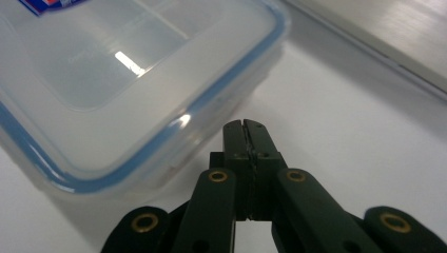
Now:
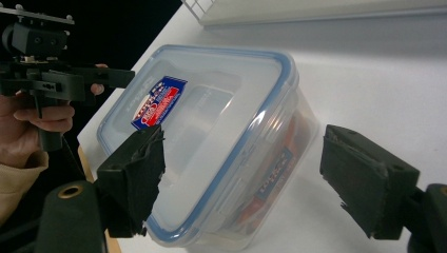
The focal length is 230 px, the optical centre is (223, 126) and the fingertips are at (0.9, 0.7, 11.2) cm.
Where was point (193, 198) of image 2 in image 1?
[128, 139]
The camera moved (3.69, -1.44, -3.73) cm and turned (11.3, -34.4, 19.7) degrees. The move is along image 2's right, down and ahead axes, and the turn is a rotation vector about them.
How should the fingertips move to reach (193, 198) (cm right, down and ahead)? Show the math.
In image 1: (128, 139)
Lens distortion: small
Corrected for the turn = (128, 139) rotated by (-11.3, 34.4, -19.7) degrees = (287, 192)
Parallax in x = 287 - 193 = 94 px
Pixels from centre = 287 - 223 = 64 px
Depth = (focal length * move right - pixels from centre * move ahead) / parallax = (230 * 3.69 - 64 * (-3.73)) / 94 = (848.7 - (-238.72)) / 94 = 1087.42 / 94 = 11.6 cm
Right of the camera = (x - centre x) * depth / focal length = (193 - 223) * 11.6 / 230 = -1.5 cm
Down from the camera = (y - centre y) * depth / focal length = (198 - 126) * 11.6 / 230 = 3.6 cm
Offset = (right, down, depth) - fingertips = (-1.5, 3.6, 11.6) - (0.9, 0.7, 11.2) = (-2.4, 2.9, 0.4) cm
Would the fingertips close on that exact spot? no
